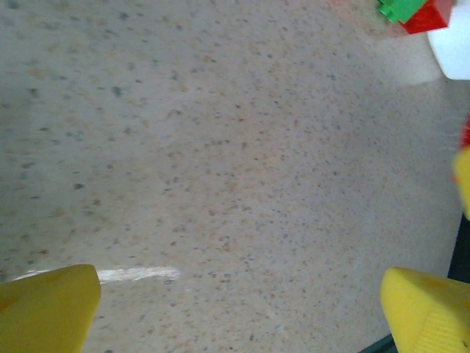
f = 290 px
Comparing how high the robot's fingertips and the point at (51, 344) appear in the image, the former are higher.
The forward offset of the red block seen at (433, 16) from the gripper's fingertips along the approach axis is 0.214 m.
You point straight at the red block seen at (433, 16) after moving 0.165 m right and 0.084 m up.
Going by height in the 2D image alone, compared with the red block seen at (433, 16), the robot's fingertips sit lower.
